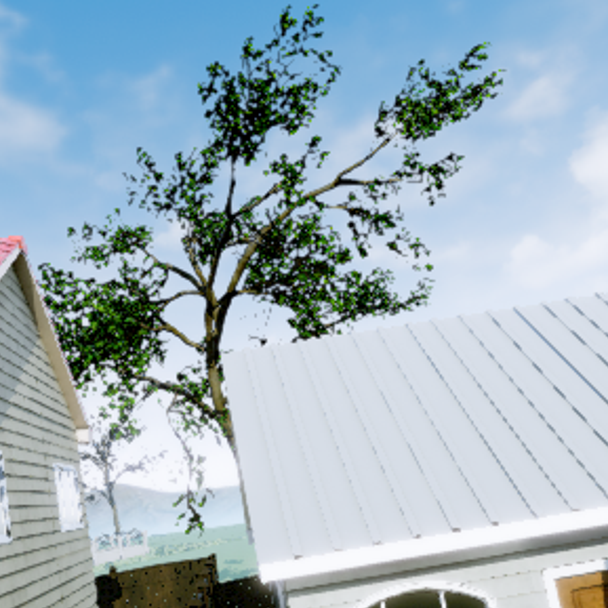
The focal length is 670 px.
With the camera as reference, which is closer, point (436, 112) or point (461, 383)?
point (461, 383)

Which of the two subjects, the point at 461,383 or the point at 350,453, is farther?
the point at 461,383

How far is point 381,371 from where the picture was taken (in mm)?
10883

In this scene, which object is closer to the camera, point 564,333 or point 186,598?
point 564,333

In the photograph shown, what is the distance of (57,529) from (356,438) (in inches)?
261

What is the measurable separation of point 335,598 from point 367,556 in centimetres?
78

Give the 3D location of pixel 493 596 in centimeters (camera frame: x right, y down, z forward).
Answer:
(230, 361, 808)

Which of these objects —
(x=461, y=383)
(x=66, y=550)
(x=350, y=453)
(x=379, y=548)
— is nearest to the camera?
(x=379, y=548)

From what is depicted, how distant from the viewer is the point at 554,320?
12.0 metres

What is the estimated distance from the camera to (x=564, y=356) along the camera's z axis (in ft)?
35.7

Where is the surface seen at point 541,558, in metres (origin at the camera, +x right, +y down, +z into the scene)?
(2.92, 3.19, 8.28)

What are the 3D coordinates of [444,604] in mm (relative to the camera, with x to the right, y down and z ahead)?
(1715, 3719, 8022)

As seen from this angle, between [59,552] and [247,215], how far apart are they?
17.1 m

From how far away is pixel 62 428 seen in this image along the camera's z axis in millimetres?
14104

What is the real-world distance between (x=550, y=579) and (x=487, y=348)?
4006mm

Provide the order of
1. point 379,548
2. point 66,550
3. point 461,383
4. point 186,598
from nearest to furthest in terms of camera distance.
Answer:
point 379,548
point 461,383
point 66,550
point 186,598

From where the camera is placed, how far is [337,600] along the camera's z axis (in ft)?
25.8

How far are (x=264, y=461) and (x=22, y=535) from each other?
14.4 feet

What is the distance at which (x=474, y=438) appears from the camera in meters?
9.29

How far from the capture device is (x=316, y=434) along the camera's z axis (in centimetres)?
953

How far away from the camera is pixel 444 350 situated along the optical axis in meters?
11.3

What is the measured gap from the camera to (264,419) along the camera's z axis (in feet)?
32.2

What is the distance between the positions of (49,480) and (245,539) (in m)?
60.1
